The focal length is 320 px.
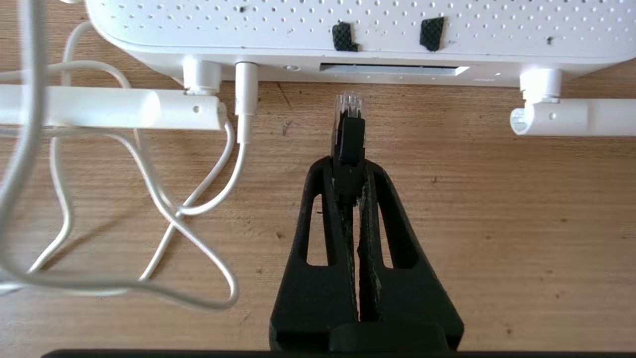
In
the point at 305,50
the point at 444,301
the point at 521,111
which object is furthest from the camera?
the point at 521,111

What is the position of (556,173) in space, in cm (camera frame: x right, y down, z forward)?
(11.3, -0.6, 15.5)

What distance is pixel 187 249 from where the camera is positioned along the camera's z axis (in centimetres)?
15.1

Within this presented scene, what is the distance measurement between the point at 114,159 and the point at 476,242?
0.174 meters

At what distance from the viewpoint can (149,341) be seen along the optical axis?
15.3 centimetres

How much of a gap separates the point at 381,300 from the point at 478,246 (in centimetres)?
10.1

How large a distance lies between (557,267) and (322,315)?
0.472ft

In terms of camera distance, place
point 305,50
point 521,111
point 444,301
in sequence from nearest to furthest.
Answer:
point 444,301
point 305,50
point 521,111

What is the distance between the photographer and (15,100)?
0.120 metres

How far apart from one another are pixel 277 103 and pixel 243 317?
3.99 inches

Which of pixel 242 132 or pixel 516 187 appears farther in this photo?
pixel 516 187

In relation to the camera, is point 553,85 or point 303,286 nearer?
point 303,286

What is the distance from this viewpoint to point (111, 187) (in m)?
0.148

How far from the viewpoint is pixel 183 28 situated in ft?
0.359

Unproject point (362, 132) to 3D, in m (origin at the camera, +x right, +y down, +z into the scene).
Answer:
(0.015, -0.019, 0.115)

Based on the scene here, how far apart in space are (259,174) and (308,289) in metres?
0.083

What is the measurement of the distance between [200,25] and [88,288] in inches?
5.09

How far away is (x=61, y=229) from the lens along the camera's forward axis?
146 millimetres

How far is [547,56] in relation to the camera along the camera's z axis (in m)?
0.116

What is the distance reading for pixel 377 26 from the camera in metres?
0.112

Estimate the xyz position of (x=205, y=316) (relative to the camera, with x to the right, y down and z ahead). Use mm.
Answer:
(-55, 62, 153)

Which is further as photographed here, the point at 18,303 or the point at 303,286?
the point at 18,303

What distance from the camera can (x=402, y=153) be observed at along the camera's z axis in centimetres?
15.2
